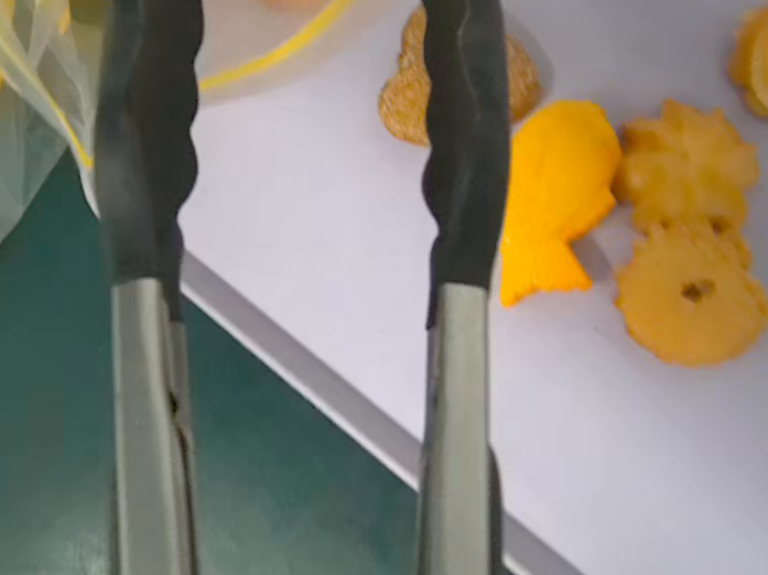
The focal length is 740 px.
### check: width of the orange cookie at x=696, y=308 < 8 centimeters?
yep

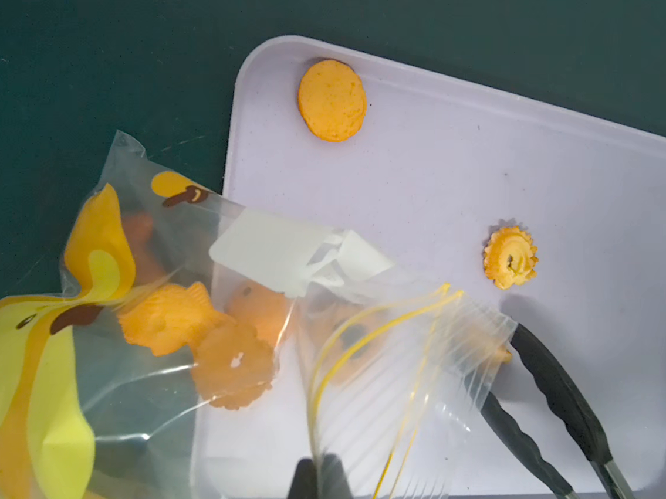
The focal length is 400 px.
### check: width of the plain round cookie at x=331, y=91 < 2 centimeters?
nope

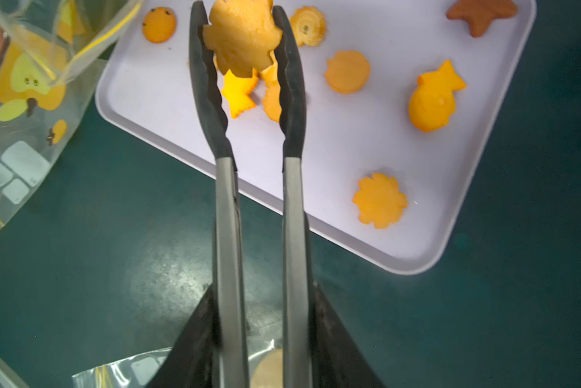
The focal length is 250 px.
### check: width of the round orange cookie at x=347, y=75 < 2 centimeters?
nope

